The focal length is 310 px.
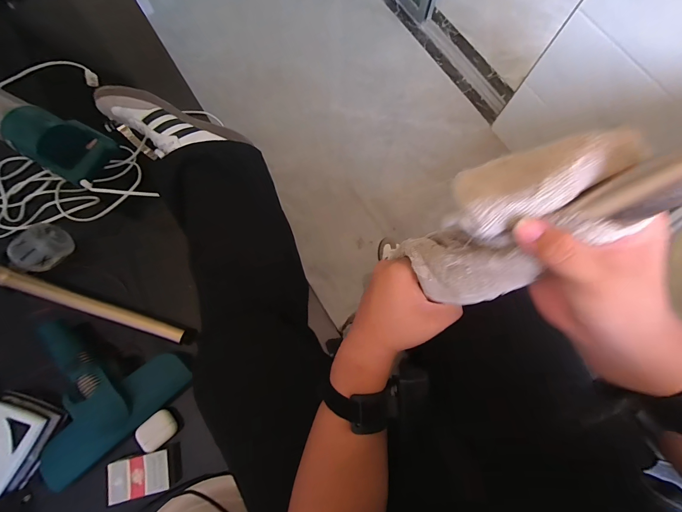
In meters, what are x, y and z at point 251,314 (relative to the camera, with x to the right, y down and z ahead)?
(-0.153, 0.101, 0.533)

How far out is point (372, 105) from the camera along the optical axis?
5.336ft

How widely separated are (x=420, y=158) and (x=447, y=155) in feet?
0.45

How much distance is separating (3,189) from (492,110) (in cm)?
188.0

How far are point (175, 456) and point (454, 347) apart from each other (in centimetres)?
46.3

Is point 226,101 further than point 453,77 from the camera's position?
No

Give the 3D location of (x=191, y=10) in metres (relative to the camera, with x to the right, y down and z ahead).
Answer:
(-0.835, -1.373, 1.733)

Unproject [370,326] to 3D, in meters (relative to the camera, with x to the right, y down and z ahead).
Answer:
(0.029, 0.070, 0.304)

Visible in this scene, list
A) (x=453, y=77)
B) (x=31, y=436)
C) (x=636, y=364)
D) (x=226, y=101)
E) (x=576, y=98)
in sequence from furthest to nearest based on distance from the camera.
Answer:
(x=453, y=77) → (x=226, y=101) → (x=576, y=98) → (x=31, y=436) → (x=636, y=364)

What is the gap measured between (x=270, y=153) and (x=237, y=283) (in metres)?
1.10

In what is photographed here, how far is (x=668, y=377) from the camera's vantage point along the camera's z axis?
0.21 m

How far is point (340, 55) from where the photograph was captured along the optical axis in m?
1.69

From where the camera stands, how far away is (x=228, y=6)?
1.84 meters

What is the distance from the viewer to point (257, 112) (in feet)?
5.01

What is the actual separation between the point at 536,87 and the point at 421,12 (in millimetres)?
859

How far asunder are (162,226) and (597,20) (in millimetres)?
1458

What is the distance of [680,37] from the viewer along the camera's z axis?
0.88 meters

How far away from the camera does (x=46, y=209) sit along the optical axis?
0.60 meters

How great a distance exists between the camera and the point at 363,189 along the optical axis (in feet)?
4.93

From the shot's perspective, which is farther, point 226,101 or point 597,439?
point 226,101

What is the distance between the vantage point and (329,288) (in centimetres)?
128.5

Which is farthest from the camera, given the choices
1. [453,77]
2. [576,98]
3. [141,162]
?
[453,77]

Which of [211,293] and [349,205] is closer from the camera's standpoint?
[211,293]
